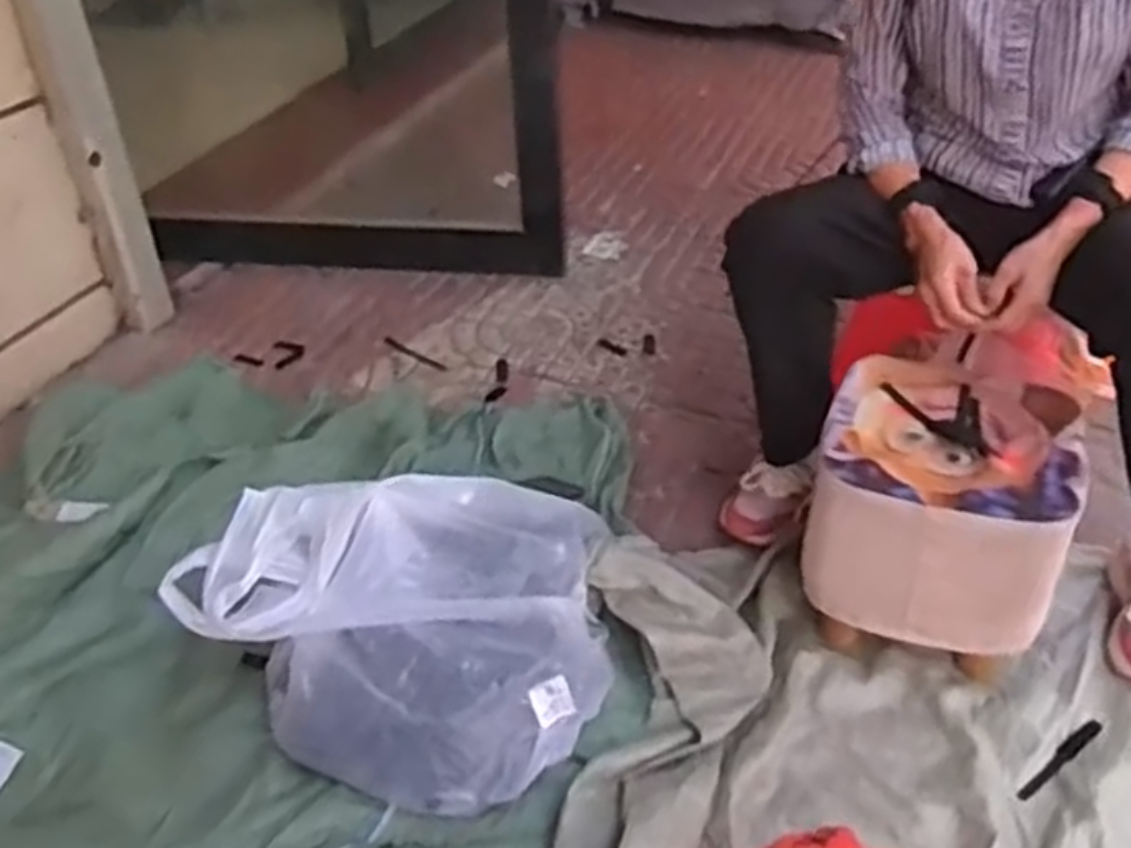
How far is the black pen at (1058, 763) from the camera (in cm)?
112.7
